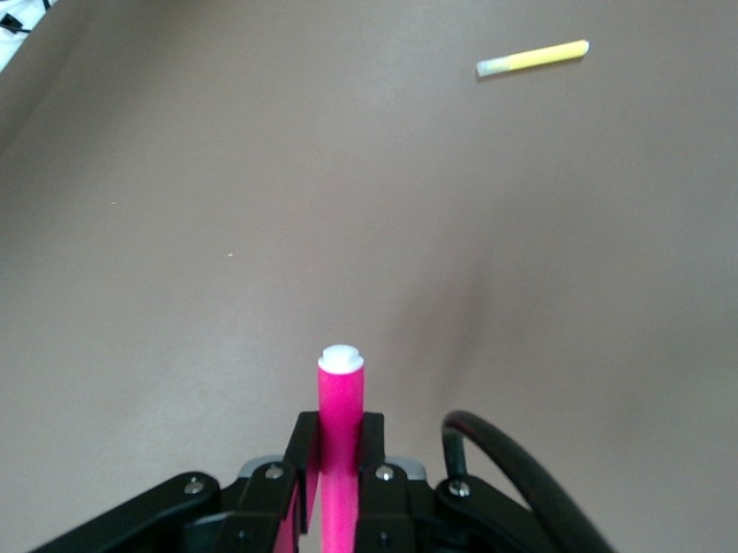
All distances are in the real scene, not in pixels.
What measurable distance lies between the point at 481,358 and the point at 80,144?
0.48m

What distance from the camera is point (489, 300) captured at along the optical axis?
18.82 inches

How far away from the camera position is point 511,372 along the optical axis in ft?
1.55

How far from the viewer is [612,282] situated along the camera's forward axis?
0.49m

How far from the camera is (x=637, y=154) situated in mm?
507

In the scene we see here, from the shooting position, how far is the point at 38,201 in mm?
454

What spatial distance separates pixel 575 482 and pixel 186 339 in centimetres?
43.1

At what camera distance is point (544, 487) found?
3.47 inches

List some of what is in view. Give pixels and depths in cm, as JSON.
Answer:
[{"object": "pen", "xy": [340, 444], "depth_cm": 14.5}]

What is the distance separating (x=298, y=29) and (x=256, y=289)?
29.4 centimetres

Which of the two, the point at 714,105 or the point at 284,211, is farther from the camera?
the point at 714,105

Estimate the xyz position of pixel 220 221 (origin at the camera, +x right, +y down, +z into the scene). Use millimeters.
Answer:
(-158, -59, 466)

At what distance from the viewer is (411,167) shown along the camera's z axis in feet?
1.60

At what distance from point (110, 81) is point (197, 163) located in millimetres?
130

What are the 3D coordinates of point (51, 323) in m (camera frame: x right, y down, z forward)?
(-0.321, 0.045, 0.442)

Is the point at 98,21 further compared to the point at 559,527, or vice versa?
the point at 98,21

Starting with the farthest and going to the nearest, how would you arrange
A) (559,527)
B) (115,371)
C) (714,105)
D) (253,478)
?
(714,105) → (115,371) → (253,478) → (559,527)

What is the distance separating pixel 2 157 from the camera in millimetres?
456
